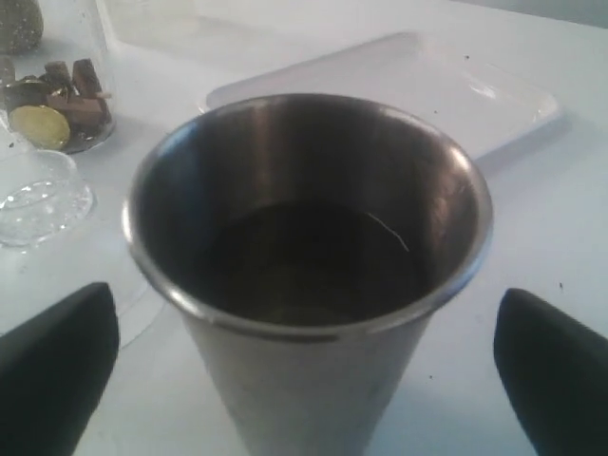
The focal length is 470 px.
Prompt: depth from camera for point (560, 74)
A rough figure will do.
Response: 435 mm.

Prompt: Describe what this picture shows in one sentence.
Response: A shiny metal cup stands between two dark gripper fingers, with a white tray behind it and clear containers to the left, one holding brown pieces and a yellowish object.

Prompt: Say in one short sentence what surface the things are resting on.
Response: They are resting on a smooth white surface.

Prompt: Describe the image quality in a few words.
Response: Slightly soft and hazy, with bright light

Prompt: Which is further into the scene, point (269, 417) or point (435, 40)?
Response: Point (435, 40) is farther.

